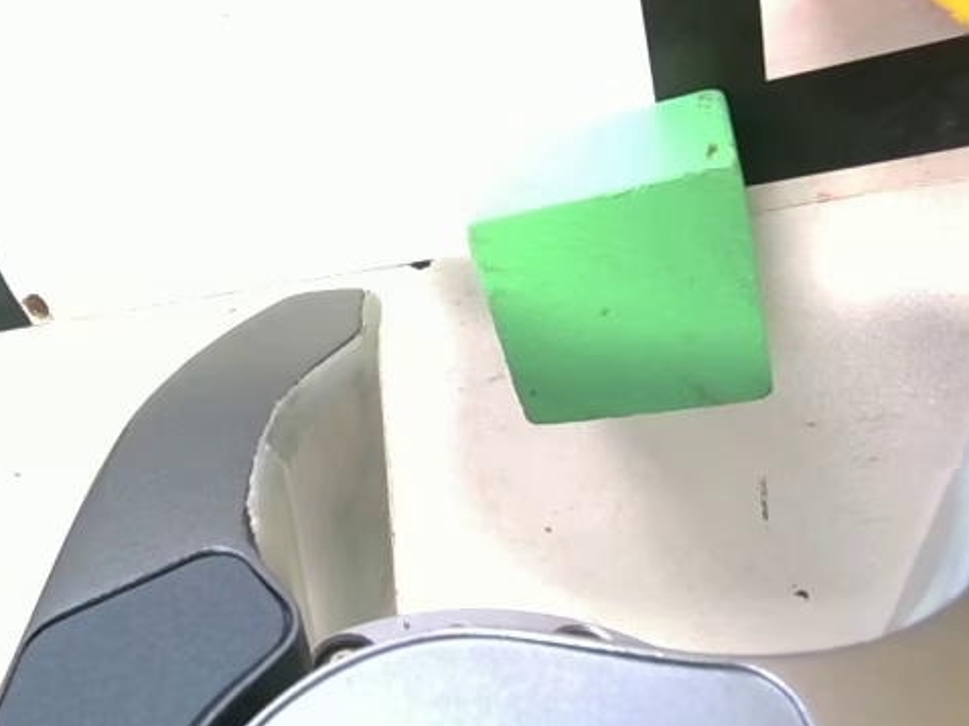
camera range to the green cube (millimeters): 119
the green cube grasp width (millimeters): 39
